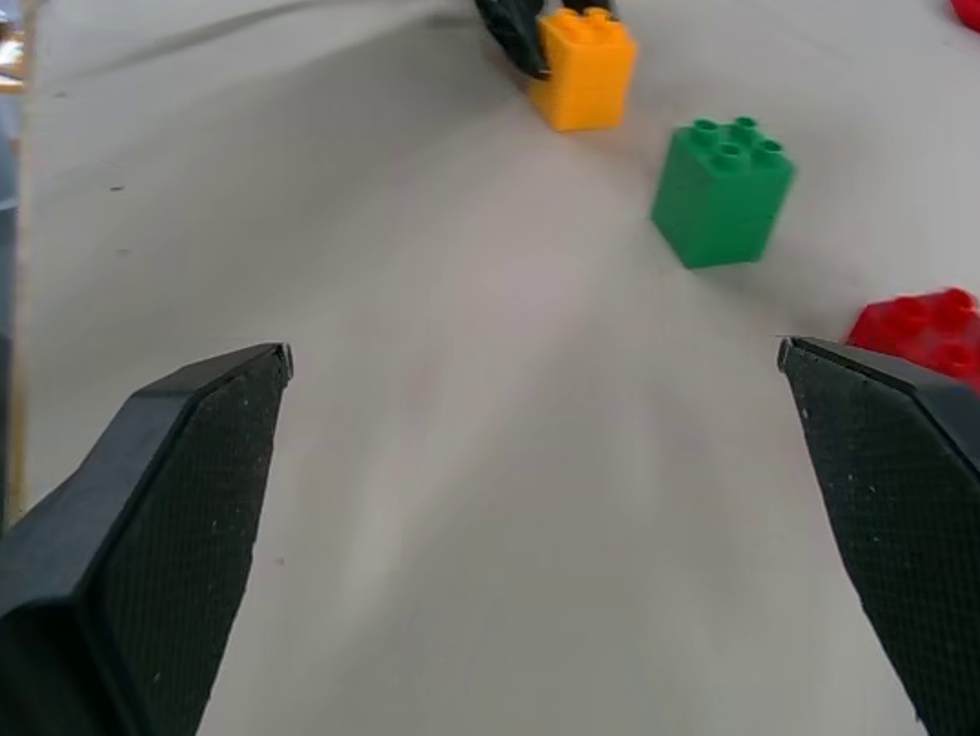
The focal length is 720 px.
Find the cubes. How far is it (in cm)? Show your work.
Location: (722, 194)
Edges: (695, 268), (746, 116)
Apparent size = √((746 − 695)² + (268 − 116)²) = 160 px
Actual size ≈ 5.3 cm
Distance = focal length × actual size / apparent size = 720 × 5.3 / 160 = 23.9 cm
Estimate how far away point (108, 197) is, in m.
0.249
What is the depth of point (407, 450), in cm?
18.8
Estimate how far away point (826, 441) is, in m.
0.093
